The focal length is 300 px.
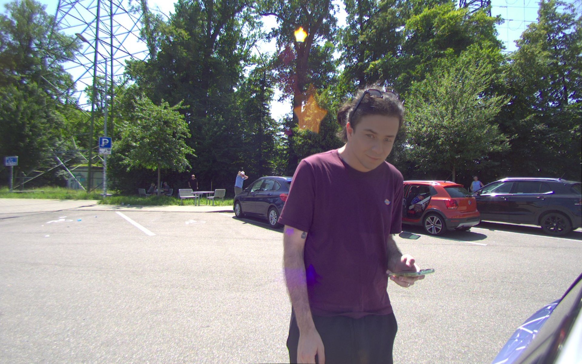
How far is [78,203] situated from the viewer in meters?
16.8

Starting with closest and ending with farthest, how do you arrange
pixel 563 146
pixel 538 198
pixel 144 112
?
pixel 538 198, pixel 144 112, pixel 563 146

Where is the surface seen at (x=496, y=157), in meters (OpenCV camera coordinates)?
(13.92, -1.33, 20.00)

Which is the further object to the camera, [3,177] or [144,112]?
[3,177]

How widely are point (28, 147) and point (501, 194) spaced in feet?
114

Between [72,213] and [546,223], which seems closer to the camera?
[546,223]

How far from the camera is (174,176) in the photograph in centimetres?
2992

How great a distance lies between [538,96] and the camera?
20.1 meters

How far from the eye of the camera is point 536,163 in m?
19.0

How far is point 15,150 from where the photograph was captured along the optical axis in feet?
85.1

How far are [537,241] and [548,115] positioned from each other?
1859cm

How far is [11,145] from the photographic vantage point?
26.3 meters

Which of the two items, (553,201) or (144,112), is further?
(144,112)

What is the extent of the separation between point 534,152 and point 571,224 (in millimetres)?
18750

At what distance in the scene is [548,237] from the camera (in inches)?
309

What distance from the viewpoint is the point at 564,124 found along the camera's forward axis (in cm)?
2215

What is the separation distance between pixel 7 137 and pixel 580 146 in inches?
1806

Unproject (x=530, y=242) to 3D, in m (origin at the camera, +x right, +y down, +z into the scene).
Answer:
(5.82, 1.48, 7.21)

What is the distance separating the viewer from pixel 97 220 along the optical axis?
1036cm

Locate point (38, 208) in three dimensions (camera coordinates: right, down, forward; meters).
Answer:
(-11.88, 1.36, 14.38)

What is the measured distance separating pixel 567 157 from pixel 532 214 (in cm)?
1488

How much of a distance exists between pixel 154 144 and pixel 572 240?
18.8m

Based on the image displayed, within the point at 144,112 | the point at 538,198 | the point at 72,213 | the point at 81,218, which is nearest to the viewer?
the point at 538,198
